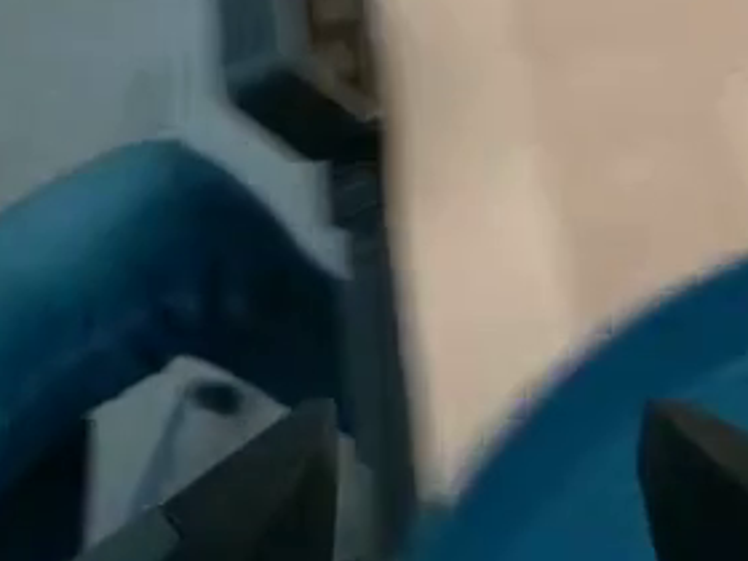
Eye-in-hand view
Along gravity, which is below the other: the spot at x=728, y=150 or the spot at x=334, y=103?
spot at x=728, y=150

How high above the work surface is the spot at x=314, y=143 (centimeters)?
2.3

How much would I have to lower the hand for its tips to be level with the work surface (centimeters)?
9.7

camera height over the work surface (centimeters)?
20.0

